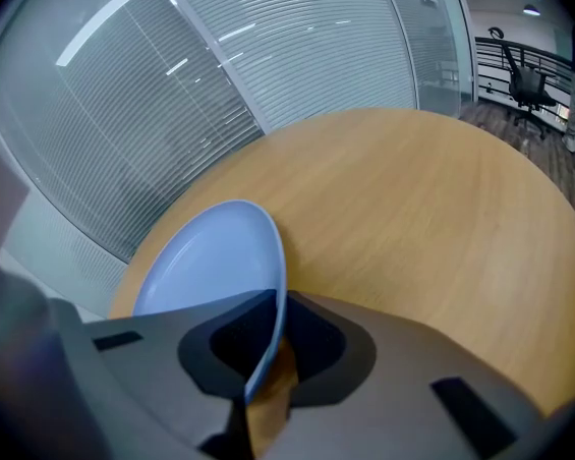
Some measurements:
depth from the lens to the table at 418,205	10.5 cm.
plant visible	No.
